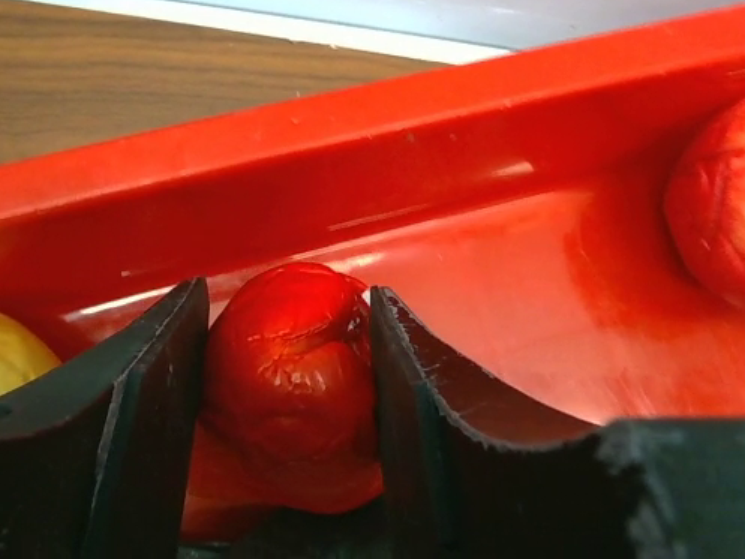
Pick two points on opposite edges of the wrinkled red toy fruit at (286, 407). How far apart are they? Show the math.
Actual size ~ 5.2 cm
Endpoints: (277, 267), (294, 507)
Size in the image = sqrt((294 - 277)**2 + (507 - 267)**2) = 241 px
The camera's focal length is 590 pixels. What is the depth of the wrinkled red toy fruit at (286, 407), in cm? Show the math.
Depth = focal length * actual size / size in the image = 590 * 5.2 / 241 = 12.7 cm
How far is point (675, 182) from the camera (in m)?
0.17
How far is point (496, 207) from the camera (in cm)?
19.9
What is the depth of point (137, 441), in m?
0.09
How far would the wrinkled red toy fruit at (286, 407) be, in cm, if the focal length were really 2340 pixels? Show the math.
Depth = focal length * actual size / size in the image = 2340 * 5.2 / 241 = 50.5 cm
